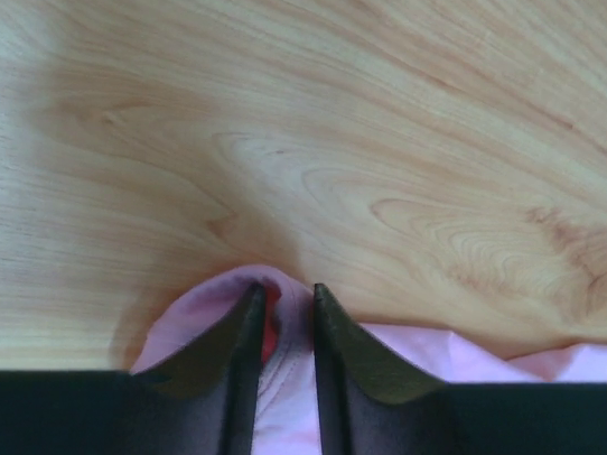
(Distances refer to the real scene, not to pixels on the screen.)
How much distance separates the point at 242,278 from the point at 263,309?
0.069 feet

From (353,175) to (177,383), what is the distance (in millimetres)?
98

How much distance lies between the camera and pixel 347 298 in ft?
0.575

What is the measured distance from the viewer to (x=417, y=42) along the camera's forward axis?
5.34 inches

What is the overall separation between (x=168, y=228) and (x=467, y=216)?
0.391ft

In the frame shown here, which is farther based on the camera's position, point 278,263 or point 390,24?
point 278,263

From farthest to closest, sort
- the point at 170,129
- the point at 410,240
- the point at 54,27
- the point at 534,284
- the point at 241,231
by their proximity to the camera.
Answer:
the point at 534,284
the point at 410,240
the point at 241,231
the point at 170,129
the point at 54,27

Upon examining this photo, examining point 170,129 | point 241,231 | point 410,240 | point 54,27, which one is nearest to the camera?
point 54,27

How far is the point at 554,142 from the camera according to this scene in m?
0.182

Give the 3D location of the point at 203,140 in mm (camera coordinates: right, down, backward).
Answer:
(-28, -24, -123)

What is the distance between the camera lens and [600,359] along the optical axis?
287mm

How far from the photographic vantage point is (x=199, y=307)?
14.4cm

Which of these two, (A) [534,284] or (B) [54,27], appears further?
(A) [534,284]

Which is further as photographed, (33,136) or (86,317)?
(86,317)

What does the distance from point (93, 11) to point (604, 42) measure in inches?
6.94

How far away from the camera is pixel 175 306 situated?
5.58 inches

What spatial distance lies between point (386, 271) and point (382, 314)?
2.2cm

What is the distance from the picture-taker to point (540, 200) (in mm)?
195

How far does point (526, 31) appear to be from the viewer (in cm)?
15.1

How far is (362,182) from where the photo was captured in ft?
0.497

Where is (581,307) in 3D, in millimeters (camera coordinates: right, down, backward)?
(162, 47, -256)

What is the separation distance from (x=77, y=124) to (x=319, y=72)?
0.067 m

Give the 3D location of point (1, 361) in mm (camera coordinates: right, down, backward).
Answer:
(-92, 41, -129)
